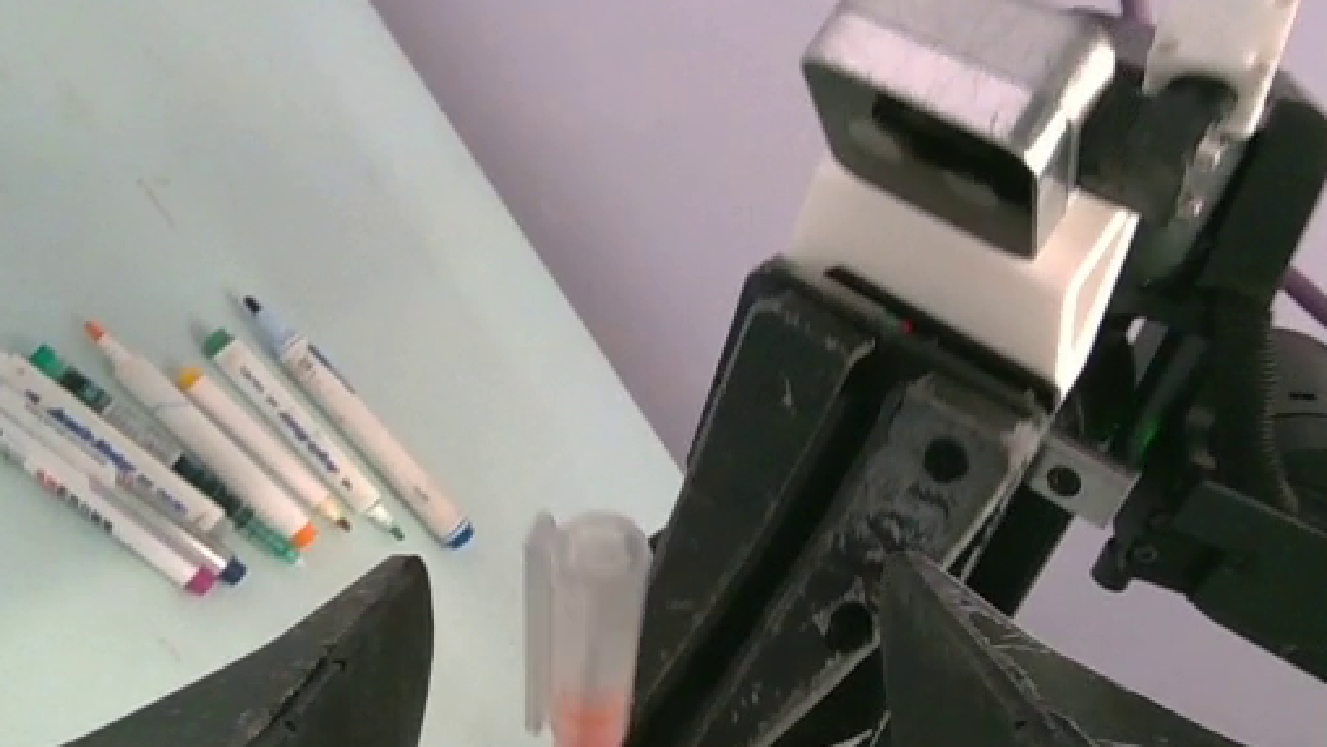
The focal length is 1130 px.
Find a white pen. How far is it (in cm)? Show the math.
Pixel: (301, 356)
Edges: (246, 298), (464, 544)
Span in pixels = sqrt((464 - 246)^2 + (544 - 298)^2) = 329 px
Actual span: about 13.9 cm
Depth = focal length * actual span / span in pixels = 1130 * 13.9 / 329 = 47.7 cm
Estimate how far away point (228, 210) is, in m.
0.493
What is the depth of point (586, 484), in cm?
61.7
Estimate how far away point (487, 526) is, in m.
0.534
